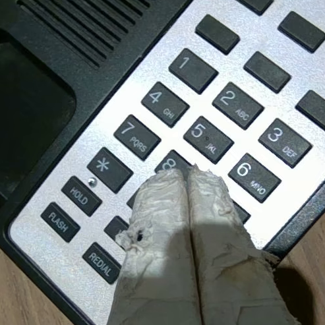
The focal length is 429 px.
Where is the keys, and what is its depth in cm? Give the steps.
Pixel: (209, 128)
Opposite edges: (192, 126), (224, 153)
Span in pixels = sqrt((224 - 192)^2 + (153 - 126)^2) = 42 px
Physical span: about 1.4 cm
Distance from the camera = focal length * physical span / span in pixels = 429 * 1.4 / 42 = 14.3 cm
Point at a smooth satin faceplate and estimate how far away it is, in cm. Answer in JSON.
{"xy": [111, 126], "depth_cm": 15.3}
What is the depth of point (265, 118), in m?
0.141
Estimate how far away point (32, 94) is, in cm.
17.0
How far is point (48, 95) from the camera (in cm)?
16.8
